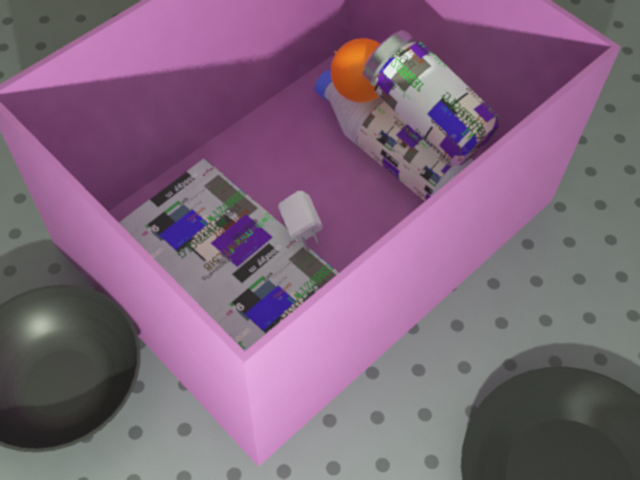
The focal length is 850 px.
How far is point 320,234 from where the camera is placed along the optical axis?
0.84 metres

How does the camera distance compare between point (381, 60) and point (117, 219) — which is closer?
point (381, 60)

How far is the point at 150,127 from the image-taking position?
0.81 metres

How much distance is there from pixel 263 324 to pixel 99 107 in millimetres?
239

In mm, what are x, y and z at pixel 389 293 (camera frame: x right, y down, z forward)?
(54, 42, 664)

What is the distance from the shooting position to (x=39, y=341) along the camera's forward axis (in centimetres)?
76.7

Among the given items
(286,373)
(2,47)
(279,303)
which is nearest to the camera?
(286,373)

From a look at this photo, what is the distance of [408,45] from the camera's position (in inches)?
29.62

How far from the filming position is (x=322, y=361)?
653 mm

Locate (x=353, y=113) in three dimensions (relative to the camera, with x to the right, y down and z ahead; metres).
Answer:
(0.034, -0.127, 0.853)

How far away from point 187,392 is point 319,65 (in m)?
0.41

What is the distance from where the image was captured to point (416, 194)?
865 mm

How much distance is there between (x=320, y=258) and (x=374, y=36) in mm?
273

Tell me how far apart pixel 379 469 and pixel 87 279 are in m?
0.33

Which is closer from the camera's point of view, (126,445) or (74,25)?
(126,445)

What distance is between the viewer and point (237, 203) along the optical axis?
82.9 cm

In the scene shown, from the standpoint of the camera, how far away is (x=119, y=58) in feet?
2.35
